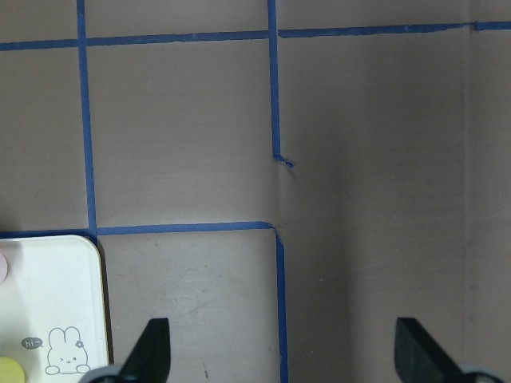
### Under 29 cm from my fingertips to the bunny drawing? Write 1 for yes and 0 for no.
0

